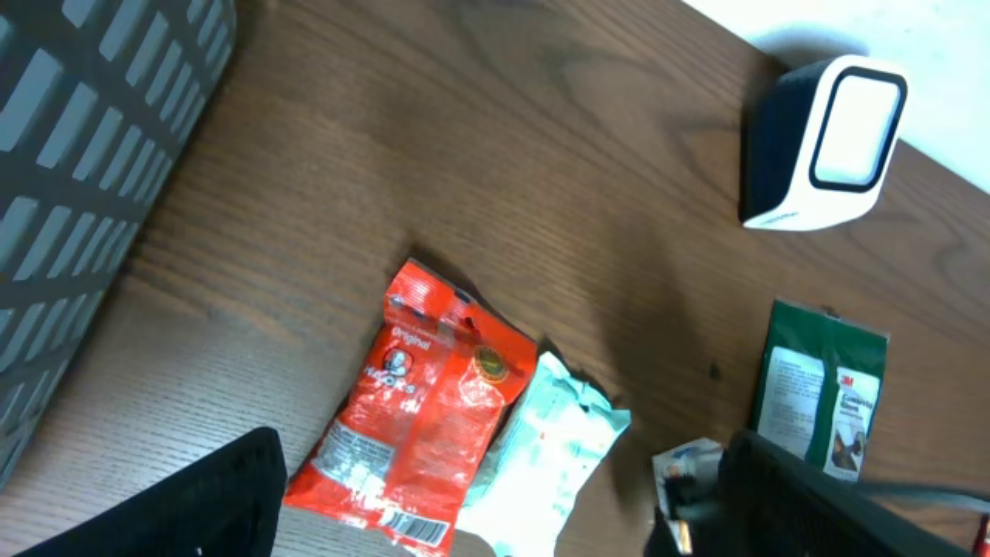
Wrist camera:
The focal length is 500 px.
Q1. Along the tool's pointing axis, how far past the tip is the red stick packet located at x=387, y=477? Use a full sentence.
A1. Along where the gripper points, the separation between its tips and the red stick packet located at x=387, y=477 is 14.4 cm.

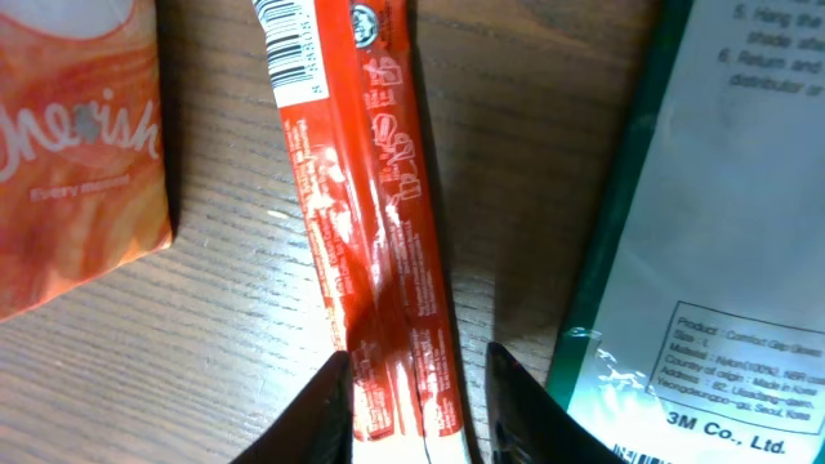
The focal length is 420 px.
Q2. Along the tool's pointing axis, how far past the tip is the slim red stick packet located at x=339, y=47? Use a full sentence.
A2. Along where the gripper points, the separation between its tips and the slim red stick packet located at x=339, y=47 is 1.5 cm.

